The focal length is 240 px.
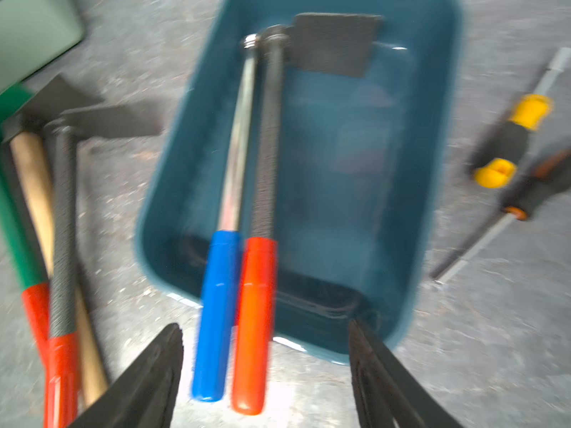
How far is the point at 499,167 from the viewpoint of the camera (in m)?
0.26

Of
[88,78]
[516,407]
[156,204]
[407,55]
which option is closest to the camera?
[156,204]

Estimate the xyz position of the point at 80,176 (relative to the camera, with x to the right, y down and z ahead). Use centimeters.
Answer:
(-28.9, -4.9, 30.9)

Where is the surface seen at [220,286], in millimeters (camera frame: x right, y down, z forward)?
(-51, 53, 183)

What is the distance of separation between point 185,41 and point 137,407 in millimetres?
419

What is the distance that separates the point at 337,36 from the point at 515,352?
1.150ft

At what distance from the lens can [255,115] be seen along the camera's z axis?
0.964 feet

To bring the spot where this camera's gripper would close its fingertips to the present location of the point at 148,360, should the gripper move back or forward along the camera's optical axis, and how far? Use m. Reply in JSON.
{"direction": "back", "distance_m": 0.026}

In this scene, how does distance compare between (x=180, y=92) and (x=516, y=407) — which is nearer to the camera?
(x=516, y=407)

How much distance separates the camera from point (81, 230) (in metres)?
0.29

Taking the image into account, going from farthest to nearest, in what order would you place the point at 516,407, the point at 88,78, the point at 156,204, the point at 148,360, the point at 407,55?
1. the point at 88,78
2. the point at 407,55
3. the point at 516,407
4. the point at 156,204
5. the point at 148,360

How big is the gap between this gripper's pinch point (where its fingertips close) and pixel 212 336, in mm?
94

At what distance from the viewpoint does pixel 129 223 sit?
11.57 inches

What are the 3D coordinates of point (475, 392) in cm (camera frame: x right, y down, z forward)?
(18.1, 16.0, 25.3)

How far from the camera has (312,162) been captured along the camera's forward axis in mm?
296

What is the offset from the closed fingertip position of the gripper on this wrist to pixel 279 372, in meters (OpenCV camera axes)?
(0.001, 0.109, 0.163)

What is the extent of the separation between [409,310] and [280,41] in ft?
0.94

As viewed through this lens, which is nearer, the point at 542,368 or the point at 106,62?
the point at 542,368

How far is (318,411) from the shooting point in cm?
25.1

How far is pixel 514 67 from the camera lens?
0.31m

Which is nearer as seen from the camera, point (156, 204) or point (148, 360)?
point (148, 360)

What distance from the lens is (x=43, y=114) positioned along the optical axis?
12.14 inches

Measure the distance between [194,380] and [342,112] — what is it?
29.8cm

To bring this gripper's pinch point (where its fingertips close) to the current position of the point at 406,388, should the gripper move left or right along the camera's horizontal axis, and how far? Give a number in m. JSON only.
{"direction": "right", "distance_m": 0.040}

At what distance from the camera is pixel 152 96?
327 millimetres

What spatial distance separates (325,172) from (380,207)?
7.1cm

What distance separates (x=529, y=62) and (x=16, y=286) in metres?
0.69
